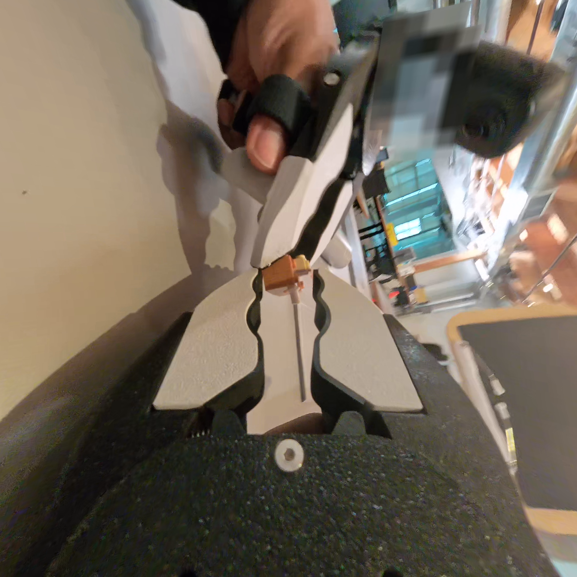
how much further back is point column 548, row 397 compared to point column 306, row 24
(a) 280 mm (b) 190 mm (c) 412 mm
Answer: a
Of the assembly at pixel column 278, row 276 and the black-topped table at pixel column 515, row 406, which is a longer way from the camera?
(a) the assembly (b) the black-topped table
Answer: b
In terms of depth, which comes first from the camera: point column 260, row 128 or point column 386, row 258?
(a) point column 386, row 258 (b) point column 260, row 128
Answer: b
Point column 31, row 535 — depth?
(a) 69 mm (b) 34 mm
Answer: a
Can you tell if point column 418, row 384 is closer to the camera than point column 132, row 233?
(a) Yes (b) No
Answer: a
how far is point column 260, row 128 from the black-topped table at pixel column 515, row 406 in real life
(a) 269 mm (b) 569 mm (c) 127 mm
Answer: b
